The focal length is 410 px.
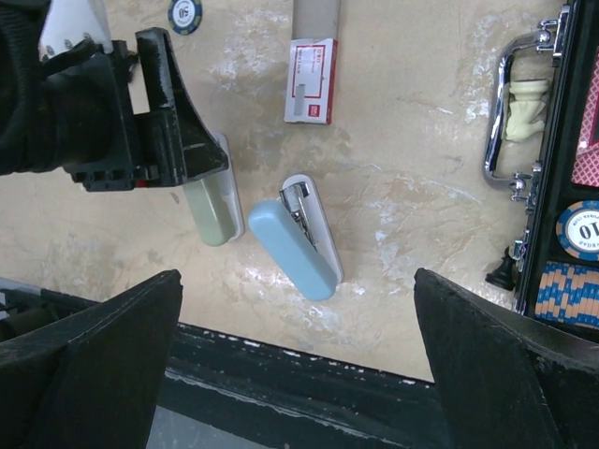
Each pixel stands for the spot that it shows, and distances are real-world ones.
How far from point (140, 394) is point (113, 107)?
0.653ft

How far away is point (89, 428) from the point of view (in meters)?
0.085

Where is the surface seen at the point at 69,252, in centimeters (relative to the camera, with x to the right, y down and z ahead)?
(-29.7, 3.6, 52.1)

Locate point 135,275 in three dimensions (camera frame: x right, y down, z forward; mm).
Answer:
(-194, 60, 478)

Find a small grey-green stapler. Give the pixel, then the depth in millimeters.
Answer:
(212, 210), 367 millimeters

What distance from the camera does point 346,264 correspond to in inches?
14.39

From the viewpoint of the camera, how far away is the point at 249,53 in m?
0.375

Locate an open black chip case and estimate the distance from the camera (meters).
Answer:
(549, 168), 0.257 meters

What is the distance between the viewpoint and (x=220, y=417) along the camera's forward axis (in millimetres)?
442

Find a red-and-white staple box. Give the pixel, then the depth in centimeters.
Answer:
[311, 79], 34.2 centimeters

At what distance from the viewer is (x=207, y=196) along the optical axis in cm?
36.5

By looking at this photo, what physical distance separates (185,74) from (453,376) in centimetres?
38.7

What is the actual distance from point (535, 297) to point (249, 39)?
31.6 centimetres

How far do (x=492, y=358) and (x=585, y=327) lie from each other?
22.6 cm

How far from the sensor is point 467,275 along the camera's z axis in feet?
1.062

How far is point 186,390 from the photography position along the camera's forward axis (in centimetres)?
45.9

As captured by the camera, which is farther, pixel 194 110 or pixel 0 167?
pixel 194 110

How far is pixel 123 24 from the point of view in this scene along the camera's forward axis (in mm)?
432

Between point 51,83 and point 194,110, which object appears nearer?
point 51,83

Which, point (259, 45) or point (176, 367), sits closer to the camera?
point (259, 45)
